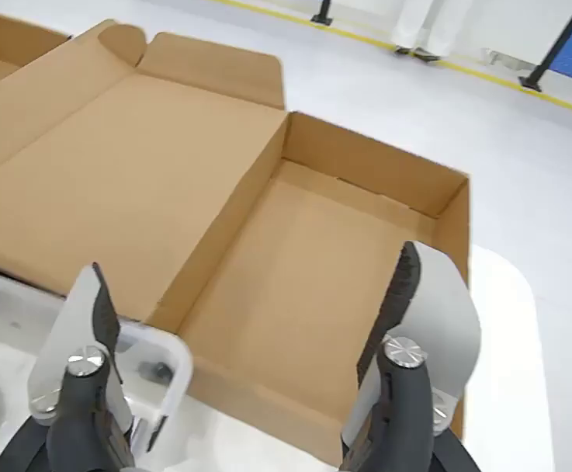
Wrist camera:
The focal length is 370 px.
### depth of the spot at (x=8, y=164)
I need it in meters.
0.309 m.

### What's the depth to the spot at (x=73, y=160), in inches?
12.7 in.

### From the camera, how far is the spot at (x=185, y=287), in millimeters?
284 mm.

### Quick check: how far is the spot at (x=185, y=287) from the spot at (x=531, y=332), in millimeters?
343 mm.

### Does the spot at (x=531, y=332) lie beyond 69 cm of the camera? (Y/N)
N.

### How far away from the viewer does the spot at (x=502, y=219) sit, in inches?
63.6 in.

